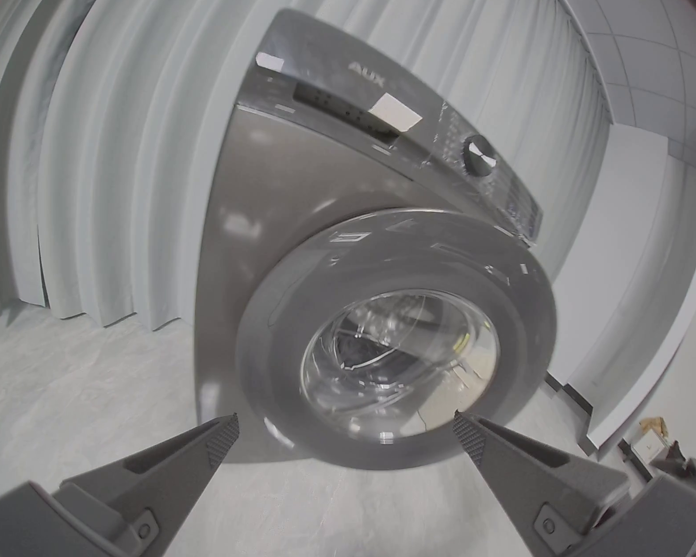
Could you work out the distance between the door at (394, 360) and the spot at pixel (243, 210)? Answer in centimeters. 45.1 cm
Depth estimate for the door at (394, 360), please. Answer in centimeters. 51.6 cm
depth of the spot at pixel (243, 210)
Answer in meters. 0.223 m
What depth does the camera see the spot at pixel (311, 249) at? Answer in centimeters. 23.7 cm
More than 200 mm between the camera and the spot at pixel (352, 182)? Yes
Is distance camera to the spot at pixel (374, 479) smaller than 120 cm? Yes
